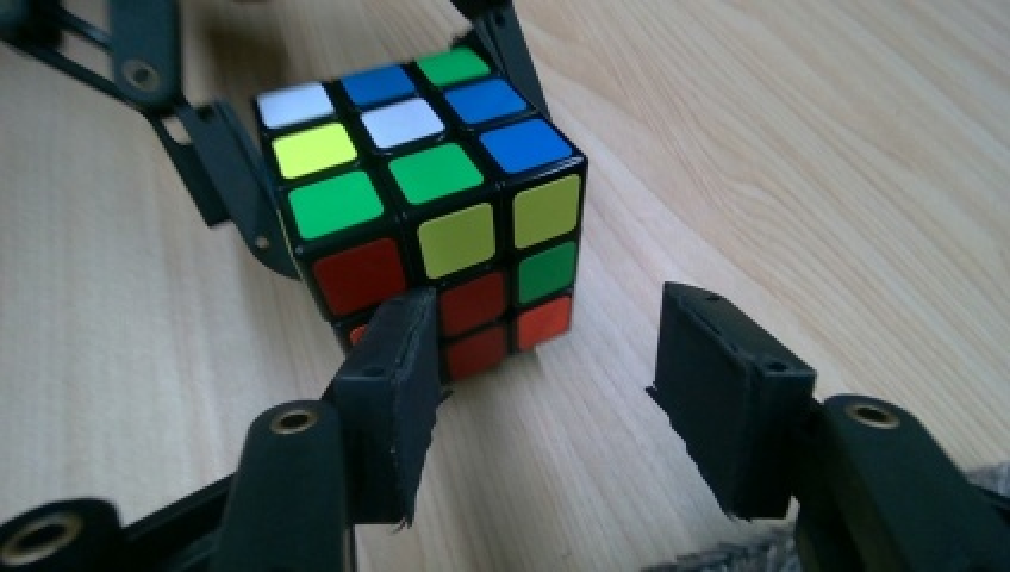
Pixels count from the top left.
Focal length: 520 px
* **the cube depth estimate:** 8 centimetres
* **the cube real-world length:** 7 centimetres
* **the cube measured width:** 5 centimetres
